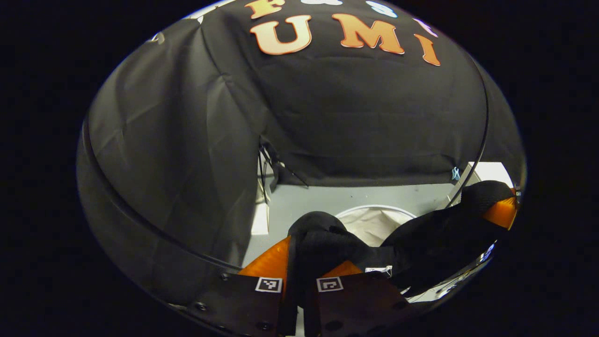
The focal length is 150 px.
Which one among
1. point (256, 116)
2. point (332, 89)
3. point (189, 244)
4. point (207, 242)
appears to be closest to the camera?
point (189, 244)

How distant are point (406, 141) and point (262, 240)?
1.15 metres

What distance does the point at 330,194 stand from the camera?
1.01m

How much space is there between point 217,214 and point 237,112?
26.13 inches

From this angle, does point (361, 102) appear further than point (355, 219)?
Yes

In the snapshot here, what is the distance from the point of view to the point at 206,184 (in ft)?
2.02

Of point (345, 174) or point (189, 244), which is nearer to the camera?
point (189, 244)

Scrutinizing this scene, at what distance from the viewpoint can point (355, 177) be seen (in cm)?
103.2

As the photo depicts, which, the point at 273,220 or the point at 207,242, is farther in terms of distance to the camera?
the point at 273,220

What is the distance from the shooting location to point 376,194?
3.044ft

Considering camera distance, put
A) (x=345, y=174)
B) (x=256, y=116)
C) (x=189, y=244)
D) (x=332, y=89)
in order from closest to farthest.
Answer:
(x=189, y=244) < (x=332, y=89) < (x=256, y=116) < (x=345, y=174)

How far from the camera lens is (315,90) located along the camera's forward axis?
2.271 ft

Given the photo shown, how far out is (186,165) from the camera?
1.685 feet

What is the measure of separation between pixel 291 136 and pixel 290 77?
1.384ft

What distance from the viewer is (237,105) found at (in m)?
0.77

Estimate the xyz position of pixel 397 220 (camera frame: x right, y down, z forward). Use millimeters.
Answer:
(333, 193, 402)

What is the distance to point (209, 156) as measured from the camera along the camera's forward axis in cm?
65.1

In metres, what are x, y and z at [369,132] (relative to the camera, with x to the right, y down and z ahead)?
(0.422, -0.259, 0.801)

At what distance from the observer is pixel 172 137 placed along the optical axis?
0.44 metres

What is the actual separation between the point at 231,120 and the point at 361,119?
0.75 meters

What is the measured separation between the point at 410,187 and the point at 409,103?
67.8 cm

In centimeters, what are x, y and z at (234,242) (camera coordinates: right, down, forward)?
(-37.2, 47.6, 71.6)

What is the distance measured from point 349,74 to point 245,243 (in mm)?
1251
